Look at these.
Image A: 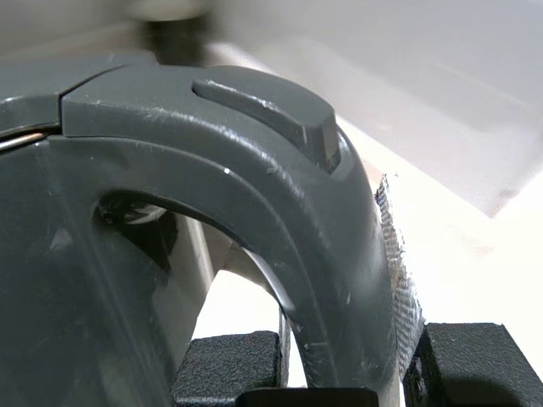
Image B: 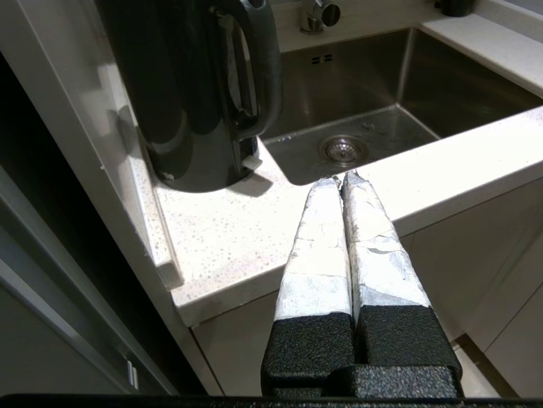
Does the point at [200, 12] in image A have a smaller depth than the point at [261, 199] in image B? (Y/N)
N
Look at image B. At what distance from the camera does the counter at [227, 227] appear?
roughly 42.3 cm
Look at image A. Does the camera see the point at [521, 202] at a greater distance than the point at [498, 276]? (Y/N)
Y
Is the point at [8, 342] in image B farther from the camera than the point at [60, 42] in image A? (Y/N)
N
